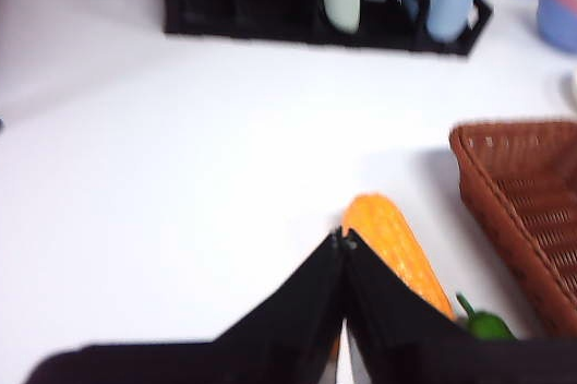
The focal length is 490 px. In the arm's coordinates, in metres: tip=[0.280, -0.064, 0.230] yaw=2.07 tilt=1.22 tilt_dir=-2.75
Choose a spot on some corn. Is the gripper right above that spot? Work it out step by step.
Corn: at (372, 215)
Where the gripper would land: below the image
Offset right in the image: about 0.069 m
Offset up in the image: about 0.158 m
Image right, in the arm's axes = (cos(yaw), sin(yaw)) = (cos(2.07), sin(2.07)) = (-0.479, 0.878)
Image up, in the arm's axes = (-sin(yaw), cos(yaw)) = (-0.878, -0.479)
Move = offset right * image right + offset up * image up = 0.069 * (-0.479, 0.878) + 0.158 * (-0.878, -0.479) = (-0.172, -0.015) m
Goal = tip + move = (0.280, -0.064) + (-0.172, -0.015) = (0.108, -0.079) m
Distance to move = sqrt((-0.172)^2 + (-0.015)^2) = 0.173 m
Lined up (within 0.02 m)? 0.173 >= 0.02, so no
